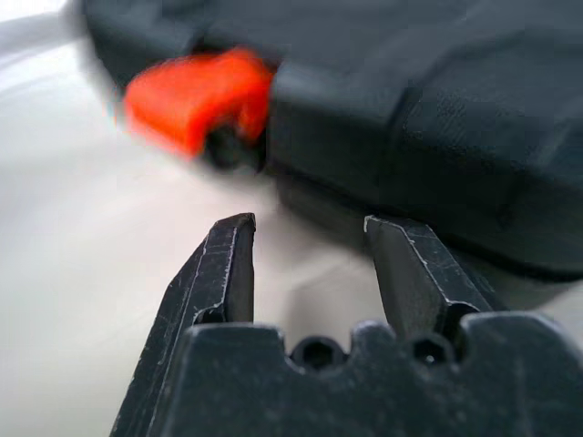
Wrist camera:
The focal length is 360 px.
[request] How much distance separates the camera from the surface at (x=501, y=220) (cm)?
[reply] The surface at (x=501, y=220) sits about 8cm away.
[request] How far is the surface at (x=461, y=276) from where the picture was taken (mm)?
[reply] It's roughly 67mm from the lens.
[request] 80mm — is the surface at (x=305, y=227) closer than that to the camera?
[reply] No.
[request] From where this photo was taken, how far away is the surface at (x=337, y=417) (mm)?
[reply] Close to 43mm.
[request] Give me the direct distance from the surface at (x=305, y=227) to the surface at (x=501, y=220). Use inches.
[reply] Best guess: 3in.
